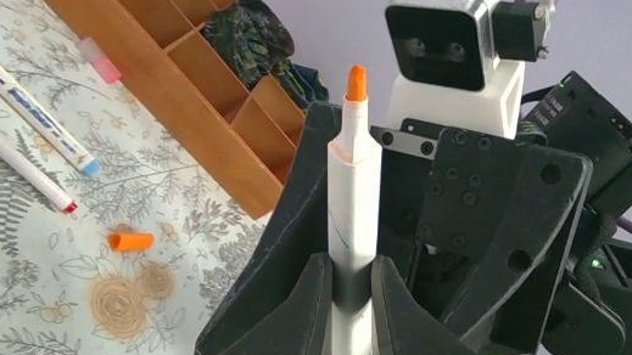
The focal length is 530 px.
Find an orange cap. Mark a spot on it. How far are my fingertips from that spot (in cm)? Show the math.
Where the fingertips would meet: pixel (356, 268), depth ≈ 14.9 cm
Orange cap: pixel (127, 242), depth ≈ 36.1 cm
Ahead = object depth - fingertip depth = 36.1 - 14.9 = 21.2 cm
Right of the fingertips ≈ -16.2 cm
Down from the fingertips ≈ 0.9 cm
Distance = √(ahead² + right² + down²) = √(21.2² + (-16.2)² + 0.9²) = 26.7 cm
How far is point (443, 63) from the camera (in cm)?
21.3
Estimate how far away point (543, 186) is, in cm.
18.6
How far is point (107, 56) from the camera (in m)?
0.44
